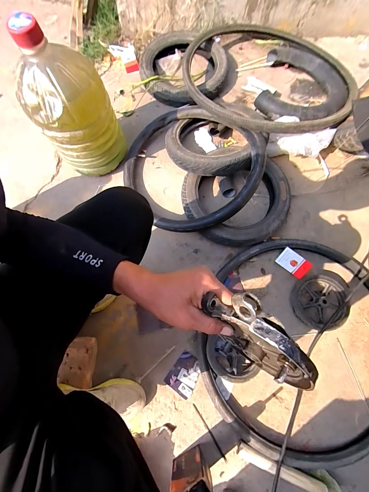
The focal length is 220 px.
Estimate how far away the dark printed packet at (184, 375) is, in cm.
62.5
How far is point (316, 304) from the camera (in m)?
0.628
